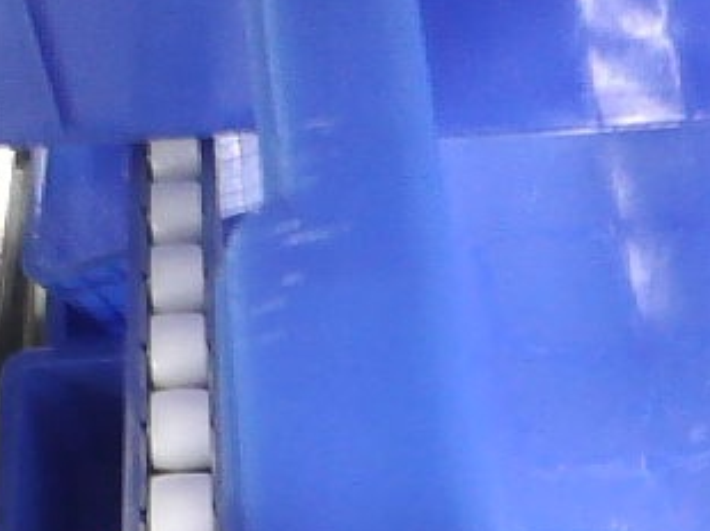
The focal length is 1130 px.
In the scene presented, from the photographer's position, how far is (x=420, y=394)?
0.359 feet

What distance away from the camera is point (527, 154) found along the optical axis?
332 mm

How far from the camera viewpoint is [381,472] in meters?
0.104

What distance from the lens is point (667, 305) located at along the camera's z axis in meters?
0.301

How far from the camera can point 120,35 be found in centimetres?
44.7

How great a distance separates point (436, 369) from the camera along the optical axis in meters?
0.112

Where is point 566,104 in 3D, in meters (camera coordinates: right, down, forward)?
(0.059, -0.045, 0.319)

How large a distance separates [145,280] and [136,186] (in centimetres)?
4.6

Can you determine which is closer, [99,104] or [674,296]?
[674,296]

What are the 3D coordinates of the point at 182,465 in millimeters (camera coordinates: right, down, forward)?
(-69, 80, 452)

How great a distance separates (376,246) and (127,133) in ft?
1.277

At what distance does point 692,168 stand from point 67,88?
0.267 m

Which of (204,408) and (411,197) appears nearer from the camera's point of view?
(411,197)

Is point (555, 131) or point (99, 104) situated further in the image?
point (99, 104)

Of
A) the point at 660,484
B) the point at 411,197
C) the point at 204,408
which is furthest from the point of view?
the point at 204,408

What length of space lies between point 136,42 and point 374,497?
37.5 cm

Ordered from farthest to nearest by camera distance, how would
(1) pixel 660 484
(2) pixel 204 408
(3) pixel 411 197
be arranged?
(2) pixel 204 408 → (1) pixel 660 484 → (3) pixel 411 197

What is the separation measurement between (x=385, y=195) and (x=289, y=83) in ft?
0.075

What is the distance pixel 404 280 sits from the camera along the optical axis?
0.381 feet

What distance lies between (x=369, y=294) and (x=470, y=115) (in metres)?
0.237

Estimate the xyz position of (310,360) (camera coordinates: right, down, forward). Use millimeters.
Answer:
(-4, 9, 110)

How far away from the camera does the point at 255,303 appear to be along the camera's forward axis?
0.113 metres

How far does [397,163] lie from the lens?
4.99 inches
